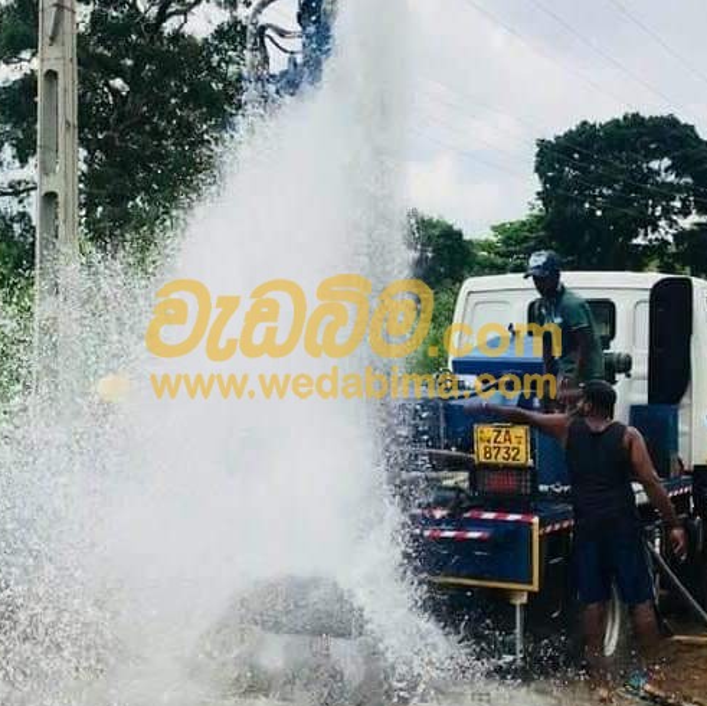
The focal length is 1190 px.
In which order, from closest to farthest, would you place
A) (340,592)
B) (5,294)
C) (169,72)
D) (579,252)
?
1. (340,592)
2. (5,294)
3. (169,72)
4. (579,252)

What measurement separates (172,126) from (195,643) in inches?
561

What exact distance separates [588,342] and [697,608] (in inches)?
68.5

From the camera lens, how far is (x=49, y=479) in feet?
24.2

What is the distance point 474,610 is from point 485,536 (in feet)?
1.72

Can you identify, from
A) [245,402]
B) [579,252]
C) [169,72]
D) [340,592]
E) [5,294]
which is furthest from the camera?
[579,252]

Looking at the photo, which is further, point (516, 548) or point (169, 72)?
point (169, 72)

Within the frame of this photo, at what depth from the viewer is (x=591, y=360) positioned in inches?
286

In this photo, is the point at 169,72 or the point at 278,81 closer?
the point at 278,81

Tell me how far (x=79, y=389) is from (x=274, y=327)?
5.63 feet

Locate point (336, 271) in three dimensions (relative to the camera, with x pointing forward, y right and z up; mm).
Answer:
(7826, -114, 537)

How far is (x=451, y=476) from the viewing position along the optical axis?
705 centimetres

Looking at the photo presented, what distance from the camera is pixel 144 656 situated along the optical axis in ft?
20.8

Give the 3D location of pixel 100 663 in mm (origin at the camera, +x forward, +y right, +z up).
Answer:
(6227, -1326, -1623)

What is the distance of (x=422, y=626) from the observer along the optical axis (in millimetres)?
6498

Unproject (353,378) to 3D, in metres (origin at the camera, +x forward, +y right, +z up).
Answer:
(7.46, 0.00, -0.16)

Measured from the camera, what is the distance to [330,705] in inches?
241

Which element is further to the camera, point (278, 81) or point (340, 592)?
point (278, 81)

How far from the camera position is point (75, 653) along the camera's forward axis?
20.4 ft

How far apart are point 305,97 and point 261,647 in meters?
3.73

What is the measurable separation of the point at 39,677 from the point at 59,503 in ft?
4.38

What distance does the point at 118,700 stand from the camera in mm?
5963

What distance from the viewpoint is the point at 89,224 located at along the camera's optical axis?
17.8 meters
